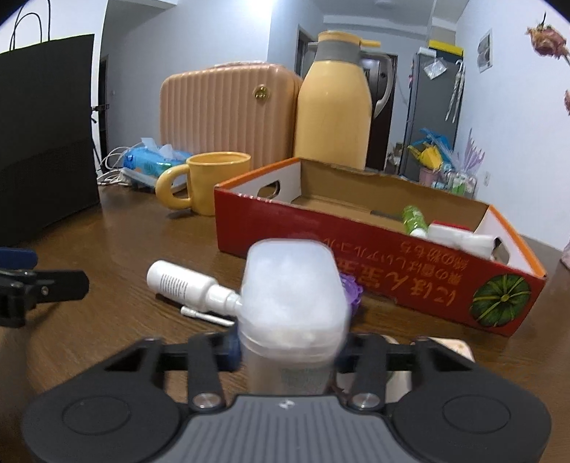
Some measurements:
true distance the surface at 64,218 to the surface at 226,293: 0.39 meters.
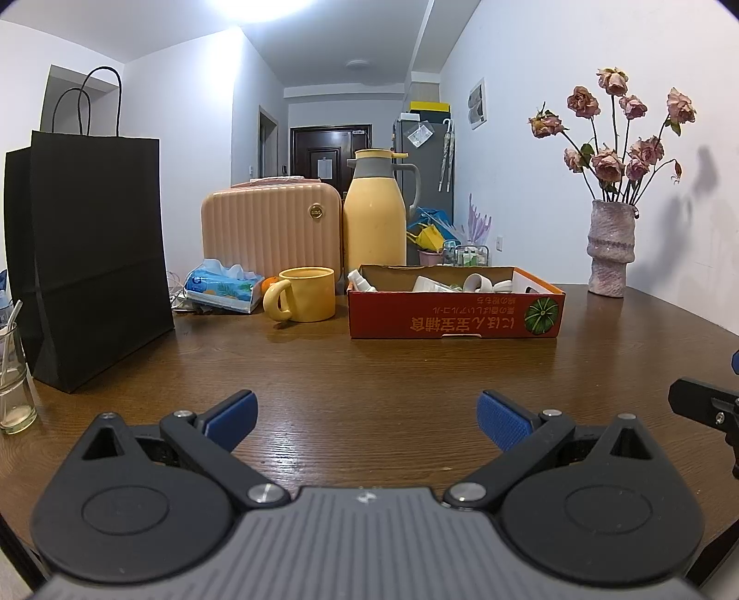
true distance the surface at 417,229 to the surface at 188,186: 2.09 meters.
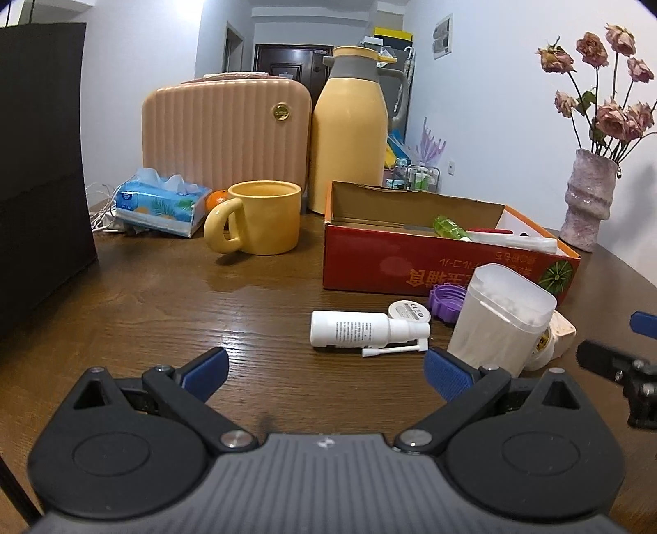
true distance the surface at 338,236 to the surface at 129,300: 0.22 meters.
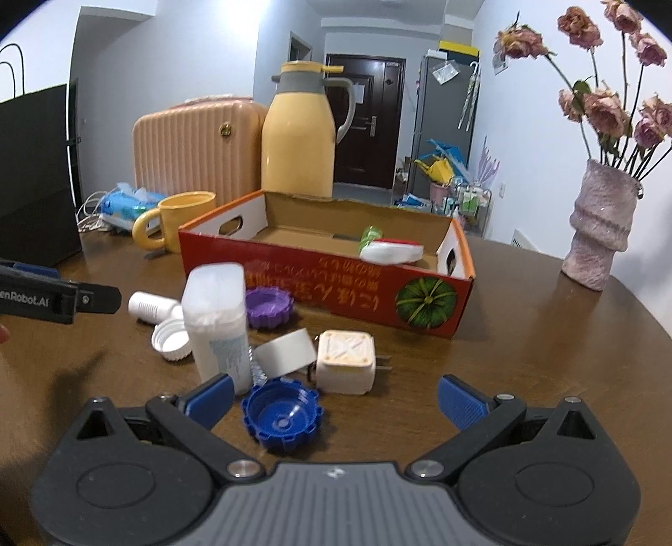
true distance the surface at 495,59 to the surface at 389,261: 2.39 meters.
